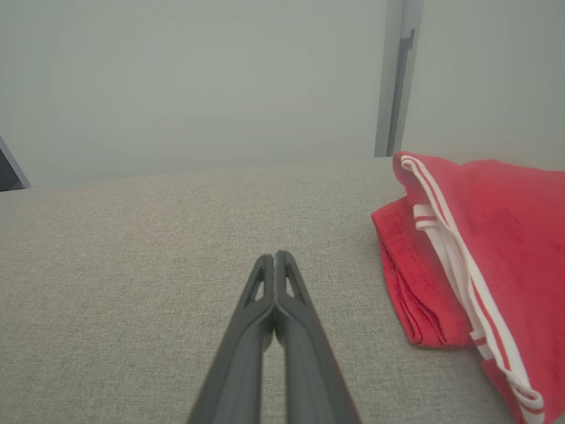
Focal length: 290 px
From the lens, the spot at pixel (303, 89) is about 62.4 cm away.
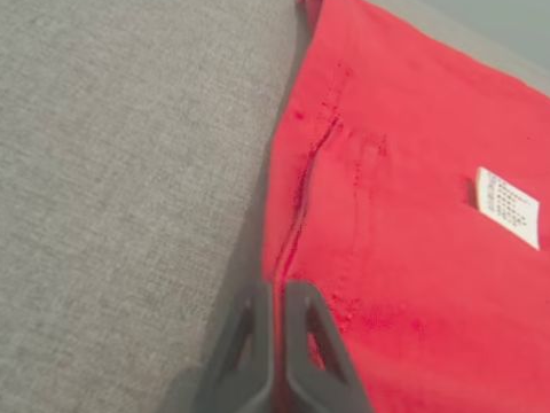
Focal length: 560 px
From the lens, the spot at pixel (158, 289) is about 13.1 cm away.
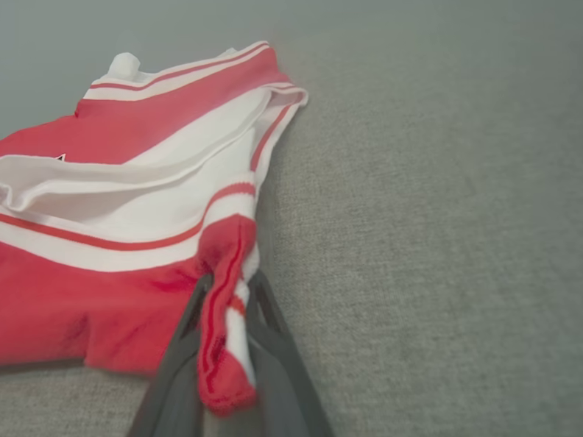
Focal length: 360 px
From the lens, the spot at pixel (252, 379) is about 6.9 cm away.
